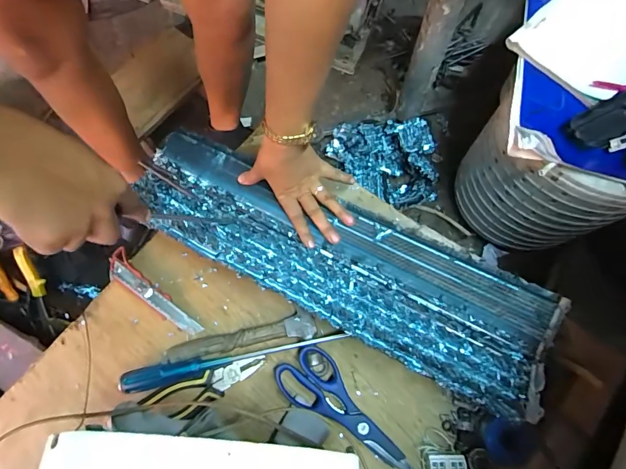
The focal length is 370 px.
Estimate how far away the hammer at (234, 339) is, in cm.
49.0
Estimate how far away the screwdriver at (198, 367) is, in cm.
47.4
